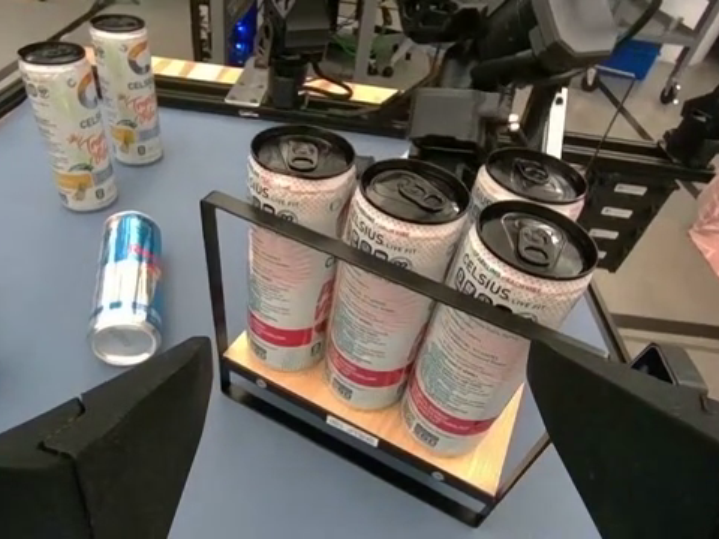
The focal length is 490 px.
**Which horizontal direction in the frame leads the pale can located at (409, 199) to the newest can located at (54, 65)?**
left

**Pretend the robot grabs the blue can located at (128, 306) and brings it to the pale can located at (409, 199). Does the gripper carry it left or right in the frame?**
right

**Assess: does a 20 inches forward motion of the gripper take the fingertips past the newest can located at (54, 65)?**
Yes.

